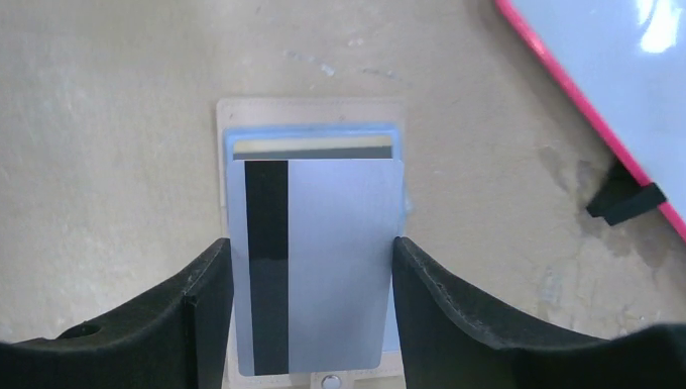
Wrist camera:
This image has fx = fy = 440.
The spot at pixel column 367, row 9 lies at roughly 25cm from the camera.
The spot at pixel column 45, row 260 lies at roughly 22cm from the camera.
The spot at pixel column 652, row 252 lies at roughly 29cm from the camera.
